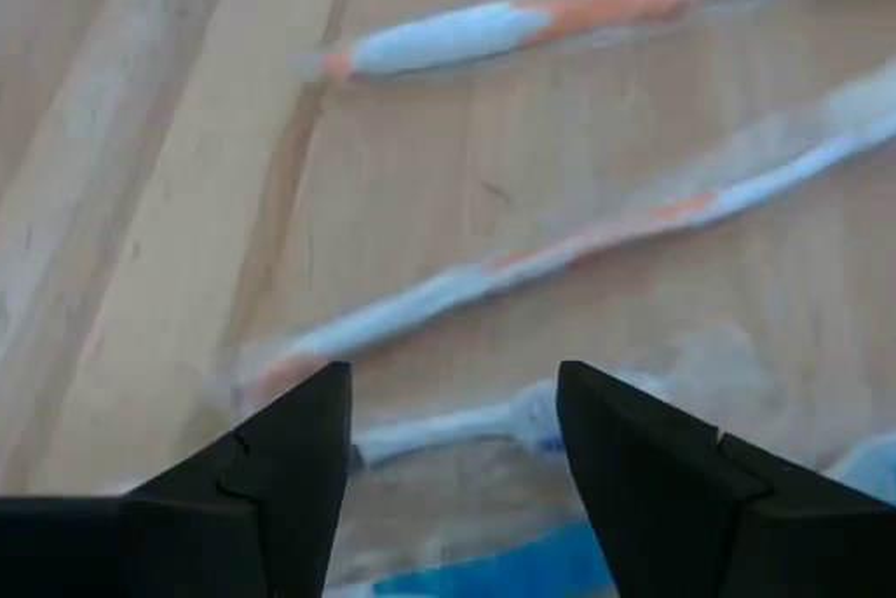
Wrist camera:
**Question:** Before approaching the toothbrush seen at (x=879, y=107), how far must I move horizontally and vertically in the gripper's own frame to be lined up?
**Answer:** Right by 0.108 metres, then up by 0.049 metres.

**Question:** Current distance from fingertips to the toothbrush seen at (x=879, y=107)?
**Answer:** 0.128 metres.

